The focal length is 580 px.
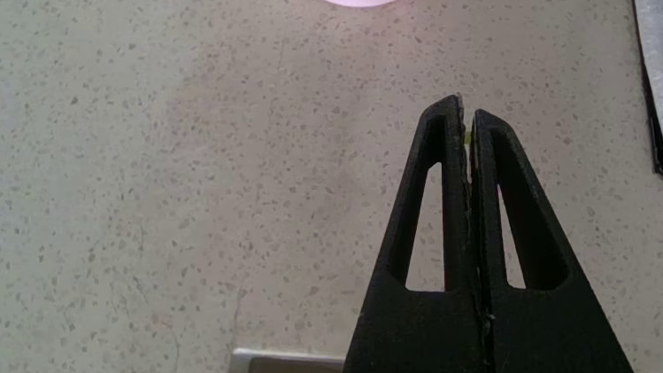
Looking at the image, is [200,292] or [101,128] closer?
[200,292]

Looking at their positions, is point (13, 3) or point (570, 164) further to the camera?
point (13, 3)

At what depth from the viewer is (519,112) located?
12.58 inches

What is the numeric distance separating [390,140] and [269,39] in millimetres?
101

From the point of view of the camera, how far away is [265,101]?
340 millimetres

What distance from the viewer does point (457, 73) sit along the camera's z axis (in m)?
0.333

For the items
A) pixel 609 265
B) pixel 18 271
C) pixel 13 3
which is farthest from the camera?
pixel 13 3

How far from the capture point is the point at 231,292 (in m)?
0.305

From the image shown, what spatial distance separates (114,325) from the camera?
30.8 cm

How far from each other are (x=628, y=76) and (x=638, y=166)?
0.059 m

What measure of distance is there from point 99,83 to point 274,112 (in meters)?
0.108

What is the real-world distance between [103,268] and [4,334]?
0.175ft

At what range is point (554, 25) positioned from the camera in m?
0.341

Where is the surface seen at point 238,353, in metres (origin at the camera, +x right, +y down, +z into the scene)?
(-0.043, 0.080, 0.295)

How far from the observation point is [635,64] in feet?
1.067

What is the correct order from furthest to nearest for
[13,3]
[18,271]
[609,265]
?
[13,3]
[18,271]
[609,265]

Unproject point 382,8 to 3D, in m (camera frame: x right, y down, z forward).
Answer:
(0.033, -0.112, 0.356)

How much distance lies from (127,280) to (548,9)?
0.289m

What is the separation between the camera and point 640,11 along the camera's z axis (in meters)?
0.328

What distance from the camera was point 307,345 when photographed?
0.291 meters

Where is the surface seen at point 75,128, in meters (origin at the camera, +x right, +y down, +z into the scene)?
(-0.144, -0.034, 0.349)

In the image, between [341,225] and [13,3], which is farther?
[13,3]

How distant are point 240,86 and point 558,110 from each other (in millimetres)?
186
